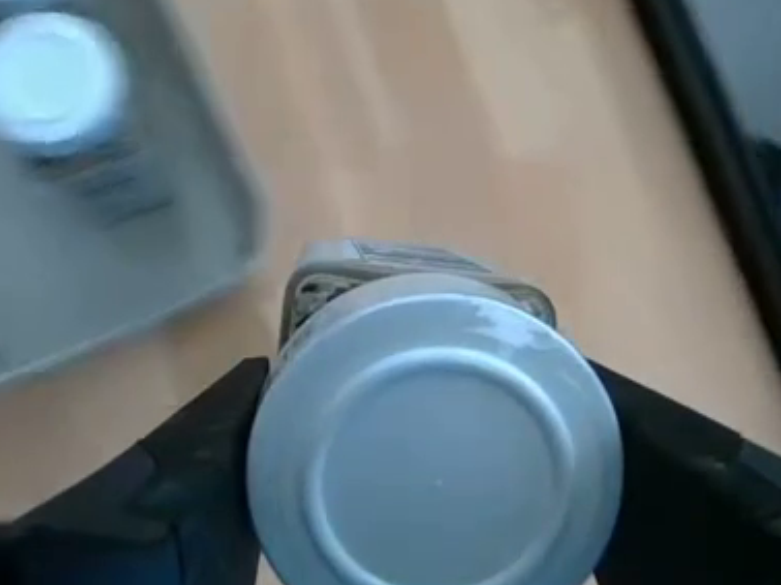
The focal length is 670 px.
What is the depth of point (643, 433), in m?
0.078
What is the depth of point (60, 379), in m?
0.304
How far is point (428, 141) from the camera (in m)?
0.343
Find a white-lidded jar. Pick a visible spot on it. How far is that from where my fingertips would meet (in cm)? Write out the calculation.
Where the fingertips would meet: pixel (407, 396), depth ≈ 10.9 cm
White-lidded jar: pixel (436, 453), depth ≈ 7.4 cm
Forward = object depth − fingertip depth = 7.4 − 10.9 = -3.5 cm
Right of the fingertips ≈ 0.0 cm
Down from the fingertips ≈ 0.0 cm
Distance = √(forward² + right² + down²) = √((-3.5)² + 0.0² + 0.0²) = 3.5 cm
